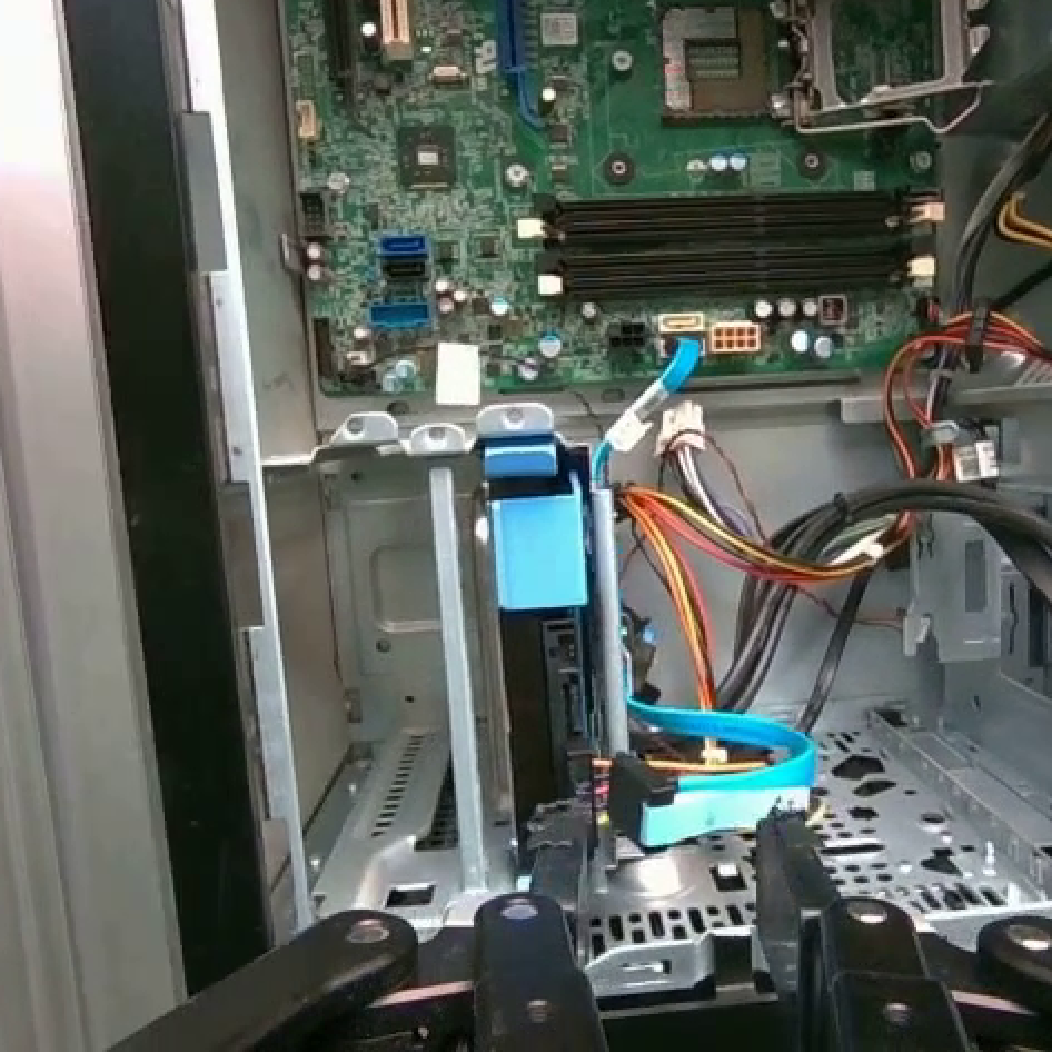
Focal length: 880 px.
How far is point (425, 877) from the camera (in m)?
0.234
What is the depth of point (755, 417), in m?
0.362
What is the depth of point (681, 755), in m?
0.268
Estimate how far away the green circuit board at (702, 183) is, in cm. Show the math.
Real span ≈ 24.4 cm
Edge pixels: (299, 189), (935, 180)
Apparent span = √((935 - 299)² + (189 - 180)²) = 636 px
Distance from the camera = focal length × real span / apparent span = 880 × 24.4 / 636 = 33.8 cm
